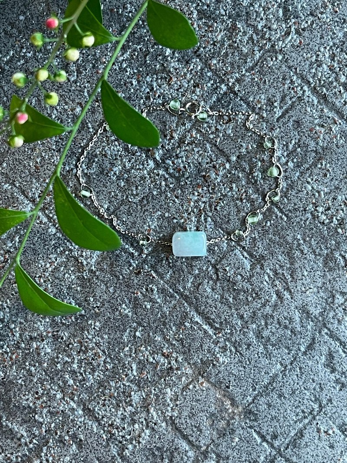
I'm about to grab the rectangular stone bead at (189, 243). How wide is it? (in millimetres) No need to be exact. 13
Estimate the camera's range to the rectangular stone bead at (189, 243). (in millimetres) No need to be exact. 260
